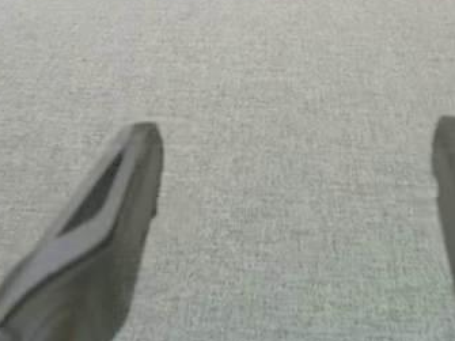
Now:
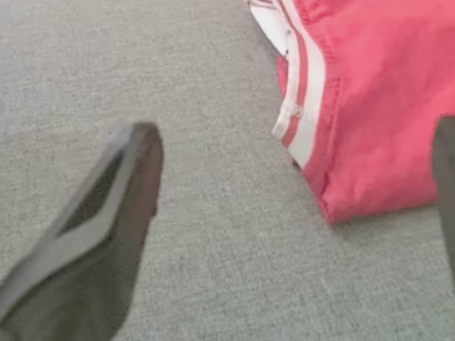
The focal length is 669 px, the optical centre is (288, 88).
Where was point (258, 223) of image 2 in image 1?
out of view
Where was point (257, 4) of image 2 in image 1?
out of view
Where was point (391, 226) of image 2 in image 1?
out of view
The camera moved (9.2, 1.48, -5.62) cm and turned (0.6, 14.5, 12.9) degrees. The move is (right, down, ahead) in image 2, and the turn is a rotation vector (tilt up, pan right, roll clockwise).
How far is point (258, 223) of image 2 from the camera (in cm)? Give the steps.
Same point in image 1: out of view, so can't triangulate
Depth ≈ 23.9 cm
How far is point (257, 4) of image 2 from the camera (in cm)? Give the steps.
Same point in image 1: out of view, so can't triangulate
Depth ≈ 34.9 cm
